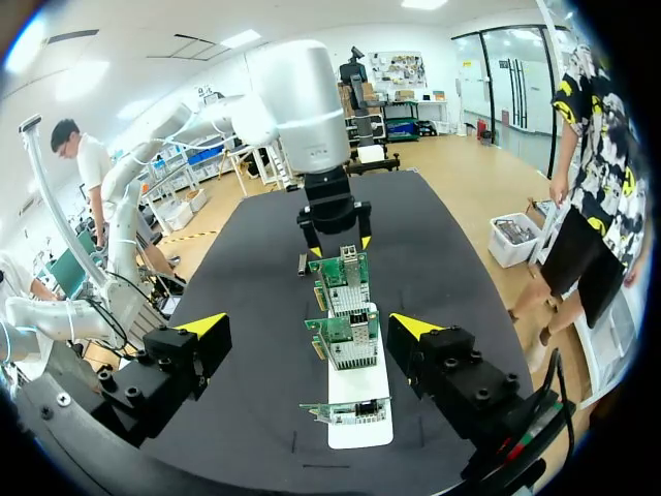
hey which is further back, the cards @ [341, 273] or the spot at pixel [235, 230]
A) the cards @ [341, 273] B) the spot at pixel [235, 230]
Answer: B) the spot at pixel [235, 230]
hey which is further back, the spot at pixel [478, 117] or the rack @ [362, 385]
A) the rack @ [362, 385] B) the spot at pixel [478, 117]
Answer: B) the spot at pixel [478, 117]
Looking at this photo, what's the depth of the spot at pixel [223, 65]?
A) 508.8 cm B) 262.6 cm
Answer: B) 262.6 cm
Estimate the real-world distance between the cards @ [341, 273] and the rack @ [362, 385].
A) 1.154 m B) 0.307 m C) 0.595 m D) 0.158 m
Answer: D) 0.158 m
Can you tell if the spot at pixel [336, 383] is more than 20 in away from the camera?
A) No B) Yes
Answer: A) No
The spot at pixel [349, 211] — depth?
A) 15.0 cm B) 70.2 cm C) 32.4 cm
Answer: C) 32.4 cm
